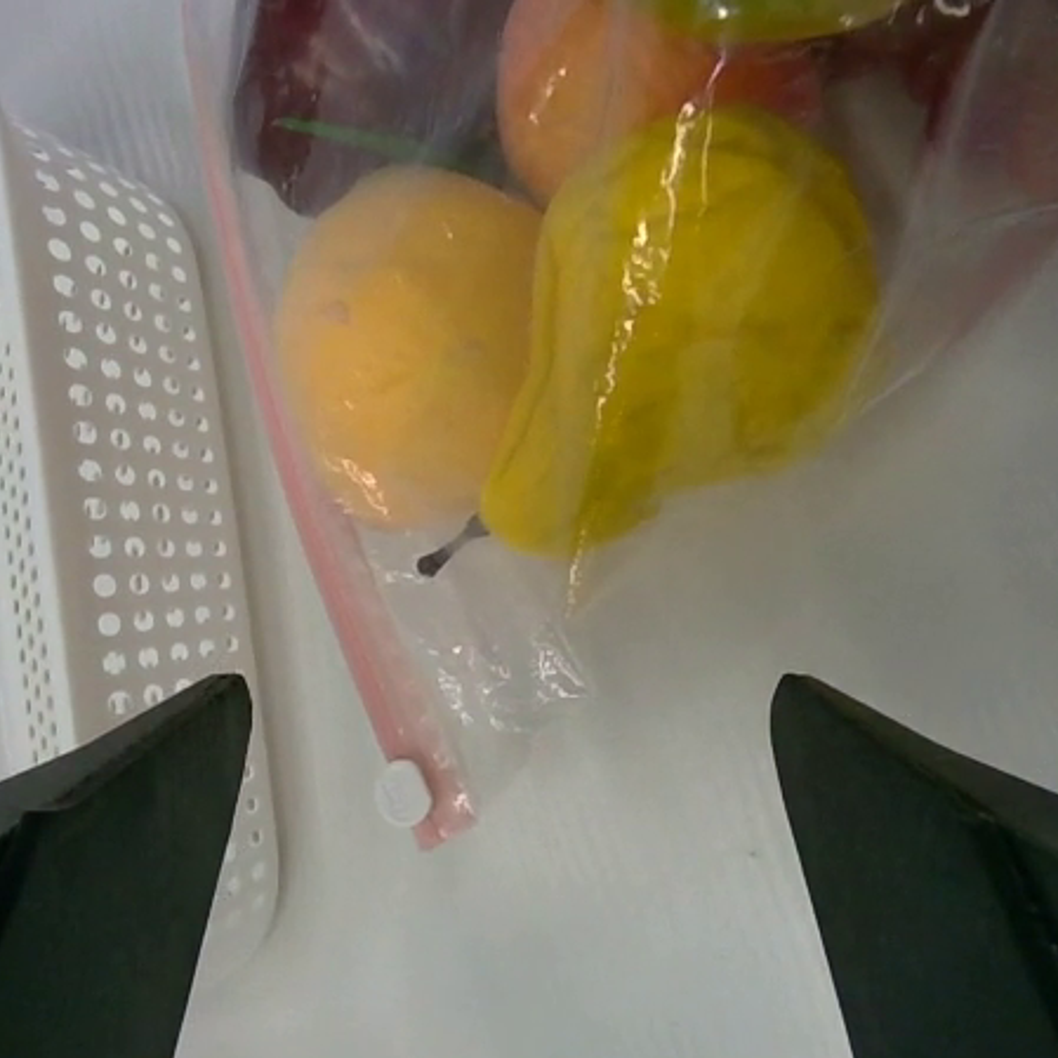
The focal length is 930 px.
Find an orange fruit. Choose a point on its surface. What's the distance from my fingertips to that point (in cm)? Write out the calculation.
Where the fingertips would meet: at (507, 696), depth ≈ 14.9 cm
Orange fruit: at (401, 328), depth ≈ 18.4 cm
Forward = object depth - fingertip depth = 18.4 - 14.9 = 3.5 cm
Right of the fingertips ≈ -2.1 cm
Down from the fingertips ≈ -6.9 cm
Straight-line distance = √(forward² + right² + down²) = √(3.5² + (-2.1)² + (-6.9)²) = 8.0 cm
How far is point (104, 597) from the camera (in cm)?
26.6
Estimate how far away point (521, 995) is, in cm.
27.0
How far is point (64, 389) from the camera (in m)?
0.27
